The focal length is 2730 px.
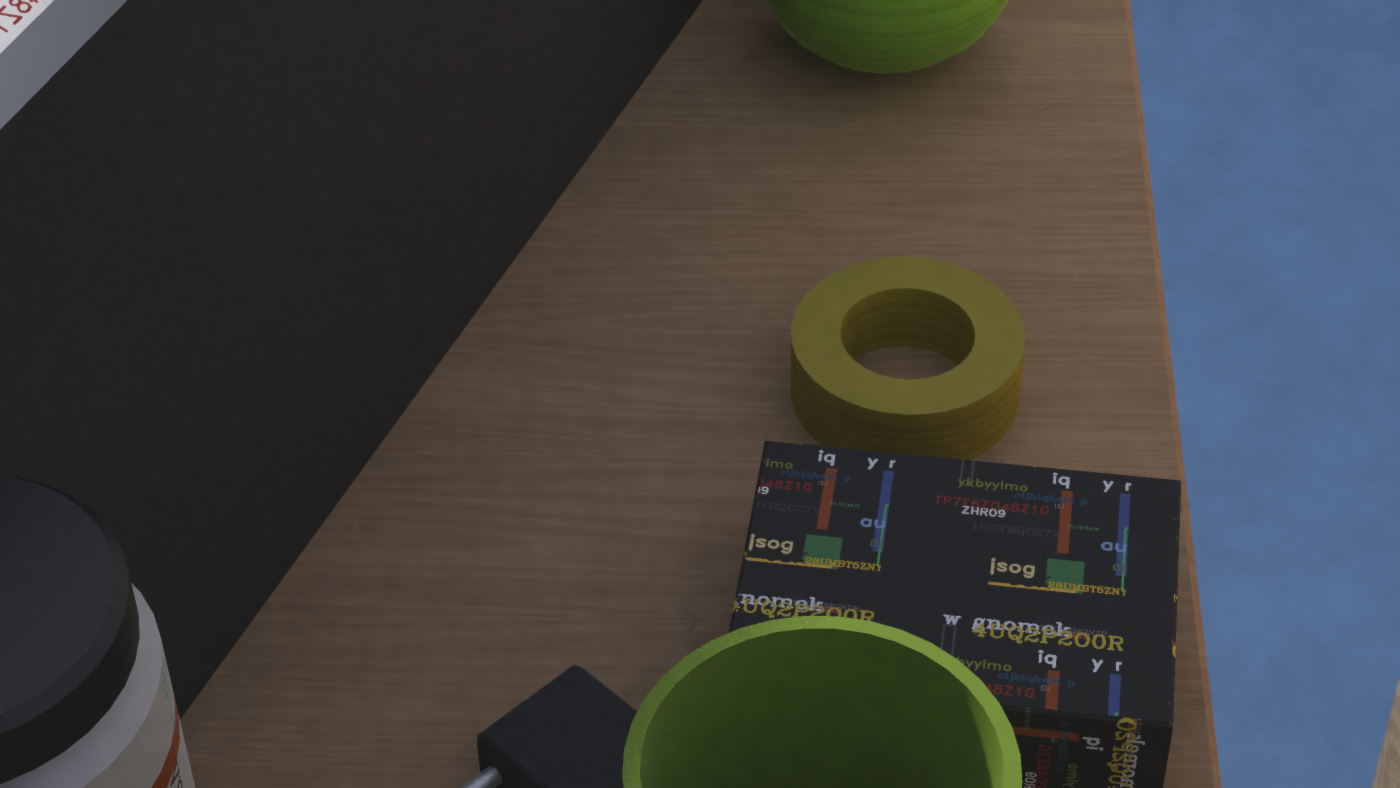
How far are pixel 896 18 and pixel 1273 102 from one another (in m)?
1.460

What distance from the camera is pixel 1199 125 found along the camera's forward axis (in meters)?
2.093

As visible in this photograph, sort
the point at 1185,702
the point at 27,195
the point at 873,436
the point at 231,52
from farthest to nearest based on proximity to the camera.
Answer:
the point at 873,436
the point at 1185,702
the point at 231,52
the point at 27,195

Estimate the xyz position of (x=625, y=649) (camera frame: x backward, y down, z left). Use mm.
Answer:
(-602, 56, 16)

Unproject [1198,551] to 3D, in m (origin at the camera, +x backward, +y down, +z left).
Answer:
(-1.774, 0.102, -0.324)

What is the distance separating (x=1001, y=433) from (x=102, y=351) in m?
0.227

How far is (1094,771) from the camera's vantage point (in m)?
0.562

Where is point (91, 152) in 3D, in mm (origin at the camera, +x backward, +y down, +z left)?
(-494, -44, 110)

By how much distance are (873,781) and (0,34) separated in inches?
9.96

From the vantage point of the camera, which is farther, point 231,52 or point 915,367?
point 915,367

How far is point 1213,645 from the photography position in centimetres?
171.6

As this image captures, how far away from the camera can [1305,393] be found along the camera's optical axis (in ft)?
6.163

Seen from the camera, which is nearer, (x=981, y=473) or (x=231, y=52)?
(x=231, y=52)

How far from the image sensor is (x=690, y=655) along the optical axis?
0.488 meters

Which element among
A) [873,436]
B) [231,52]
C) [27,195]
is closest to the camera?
[27,195]

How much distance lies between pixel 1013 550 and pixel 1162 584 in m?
0.032

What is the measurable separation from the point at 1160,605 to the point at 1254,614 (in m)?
1.194

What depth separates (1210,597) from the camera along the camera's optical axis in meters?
1.745

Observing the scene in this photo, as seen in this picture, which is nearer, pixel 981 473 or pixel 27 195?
pixel 27 195

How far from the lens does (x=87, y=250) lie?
0.502 metres

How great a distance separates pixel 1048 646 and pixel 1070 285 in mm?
148

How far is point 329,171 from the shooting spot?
0.586 metres

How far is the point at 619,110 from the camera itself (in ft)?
2.423
